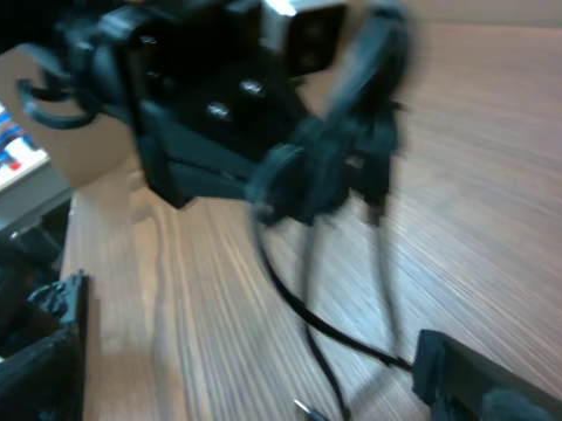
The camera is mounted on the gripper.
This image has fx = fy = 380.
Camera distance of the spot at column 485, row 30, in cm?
60.6 cm
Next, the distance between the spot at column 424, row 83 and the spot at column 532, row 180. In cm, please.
25.9 cm
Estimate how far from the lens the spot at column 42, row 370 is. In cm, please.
7.3 cm
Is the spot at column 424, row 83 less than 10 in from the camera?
no
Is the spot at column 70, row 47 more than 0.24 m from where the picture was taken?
no
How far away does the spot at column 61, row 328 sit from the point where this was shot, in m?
0.422 m
